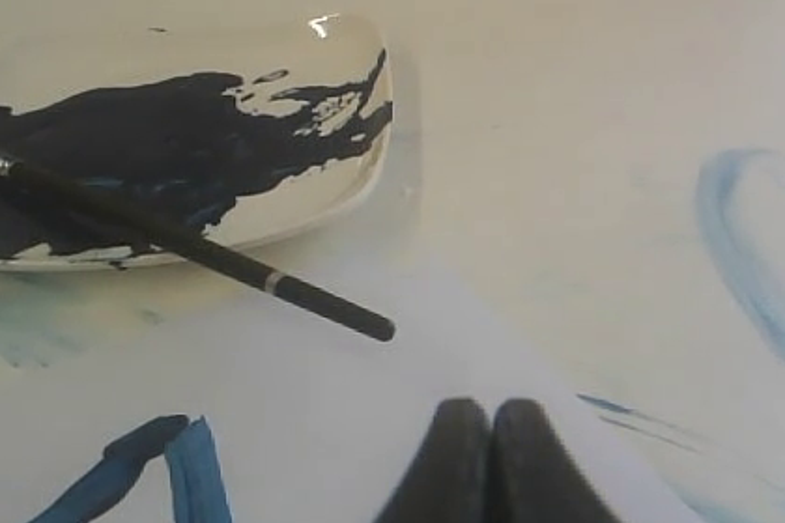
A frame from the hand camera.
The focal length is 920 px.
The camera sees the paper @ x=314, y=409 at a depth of 32.8 cm.
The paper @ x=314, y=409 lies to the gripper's left.
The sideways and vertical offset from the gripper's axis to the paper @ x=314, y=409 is 5.5 cm to the left and 10.3 cm down.
